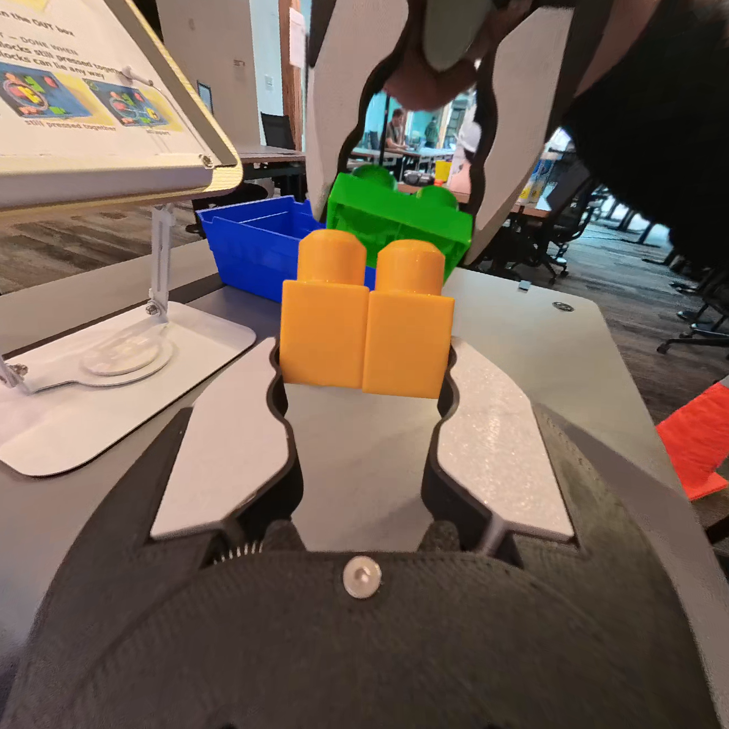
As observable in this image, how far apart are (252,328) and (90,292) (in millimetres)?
235

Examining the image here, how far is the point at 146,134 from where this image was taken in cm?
24.9

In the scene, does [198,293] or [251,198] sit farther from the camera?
[251,198]

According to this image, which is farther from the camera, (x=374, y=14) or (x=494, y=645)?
(x=374, y=14)

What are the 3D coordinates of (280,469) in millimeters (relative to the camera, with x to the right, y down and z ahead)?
(-20, 24, 71)

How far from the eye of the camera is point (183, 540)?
0.058m

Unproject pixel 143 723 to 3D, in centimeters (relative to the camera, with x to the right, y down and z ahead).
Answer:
(-2.6, 4.3, 3.6)

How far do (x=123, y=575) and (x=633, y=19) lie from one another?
30.2 centimetres

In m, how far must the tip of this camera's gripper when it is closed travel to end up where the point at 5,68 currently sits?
0.287

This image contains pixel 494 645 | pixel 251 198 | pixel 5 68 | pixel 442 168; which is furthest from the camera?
pixel 251 198

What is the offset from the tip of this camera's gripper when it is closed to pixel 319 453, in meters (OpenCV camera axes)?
(-0.037, 0.083, 0.107)

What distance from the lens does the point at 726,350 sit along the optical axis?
2.216m

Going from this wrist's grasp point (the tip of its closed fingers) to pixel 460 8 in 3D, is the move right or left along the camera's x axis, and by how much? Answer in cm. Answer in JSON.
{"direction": "right", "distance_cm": 4.0}

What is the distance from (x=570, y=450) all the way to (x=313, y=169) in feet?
0.480

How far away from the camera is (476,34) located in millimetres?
134

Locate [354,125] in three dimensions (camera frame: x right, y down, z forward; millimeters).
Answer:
(-4, -99, 127)

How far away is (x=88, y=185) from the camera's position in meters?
0.196

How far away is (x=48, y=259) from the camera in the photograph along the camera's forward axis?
7.183 ft

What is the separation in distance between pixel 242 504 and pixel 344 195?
12.0 centimetres

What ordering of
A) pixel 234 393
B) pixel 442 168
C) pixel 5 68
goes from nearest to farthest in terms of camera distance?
pixel 234 393, pixel 5 68, pixel 442 168

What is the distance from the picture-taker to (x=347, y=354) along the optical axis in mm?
113

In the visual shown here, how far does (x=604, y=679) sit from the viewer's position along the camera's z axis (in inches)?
1.56

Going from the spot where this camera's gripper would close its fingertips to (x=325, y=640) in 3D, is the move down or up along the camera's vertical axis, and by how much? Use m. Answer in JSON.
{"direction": "down", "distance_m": 0.049}

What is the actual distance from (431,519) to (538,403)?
0.192m

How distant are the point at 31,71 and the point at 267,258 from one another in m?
0.225

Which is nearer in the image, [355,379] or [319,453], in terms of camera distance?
[355,379]

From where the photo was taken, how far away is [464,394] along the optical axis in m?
0.093
